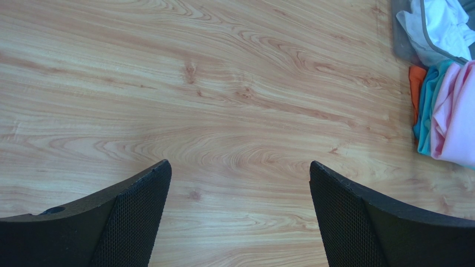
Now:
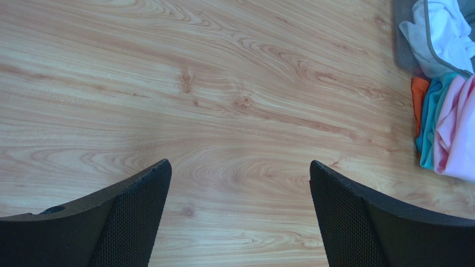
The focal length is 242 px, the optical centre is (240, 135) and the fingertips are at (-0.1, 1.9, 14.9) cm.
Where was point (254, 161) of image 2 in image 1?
[256, 147]
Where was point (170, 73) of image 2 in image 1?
[174, 65]
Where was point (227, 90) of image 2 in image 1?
[229, 81]
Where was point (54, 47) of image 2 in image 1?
[66, 42]
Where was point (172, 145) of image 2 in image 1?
[178, 133]
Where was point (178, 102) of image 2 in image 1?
[183, 93]
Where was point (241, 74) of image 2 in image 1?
[241, 65]
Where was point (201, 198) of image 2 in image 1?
[207, 182]
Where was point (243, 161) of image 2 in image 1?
[246, 148]
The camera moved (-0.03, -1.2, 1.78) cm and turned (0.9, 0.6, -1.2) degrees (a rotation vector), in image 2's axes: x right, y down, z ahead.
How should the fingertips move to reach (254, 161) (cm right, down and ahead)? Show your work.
In image 1: (256, 147)
Lens distortion: small, but there's too little parallax to triangulate reliably
Estimated depth: about 35.1 cm
Right of the camera = (x - centre x) * depth / focal length = (254 - 240) * 35.1 / 242 = 2.0 cm
Down from the camera = (y - centre y) * depth / focal length = (161 - 135) * 35.1 / 242 = 3.8 cm
Offset = (right, down, depth) - fingertips = (2.0, 3.8, 35.1) - (-0.1, 1.9, 14.9) = (2.1, 1.9, 20.2) cm
Between the fingers? no
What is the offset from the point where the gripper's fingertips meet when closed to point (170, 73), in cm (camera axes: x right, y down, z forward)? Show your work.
In image 1: (174, 65)
Lens distortion: small
Corrected for the turn = (174, 65) rotated by (-0.9, -0.6, 1.2) degrees = (173, 68)
Disparity in y = 68 - 73 = -5 px, too small to triangulate
Estimated depth: about 31.6 cm
Right of the camera = (x - centre x) * depth / focal length = (170 - 240) * 31.6 / 242 = -9.1 cm
Down from the camera = (y - centre y) * depth / focal length = (73 - 135) * 31.6 / 242 = -8.1 cm
Offset = (right, down, depth) - fingertips = (-9.1, -8.1, 31.6) - (-0.1, 1.9, 14.9) = (-9.0, -10.0, 16.7) cm
Between the fingers? no
